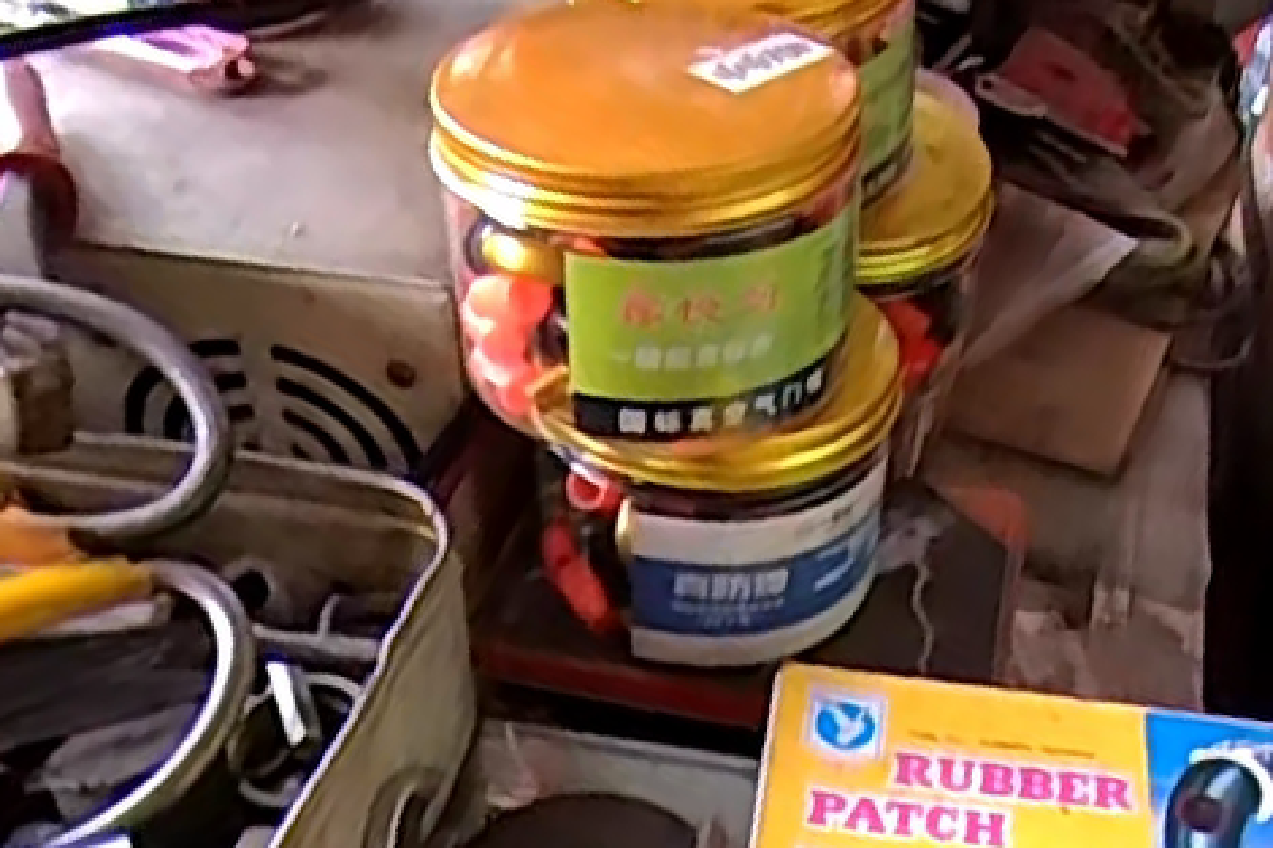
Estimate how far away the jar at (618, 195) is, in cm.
31.5
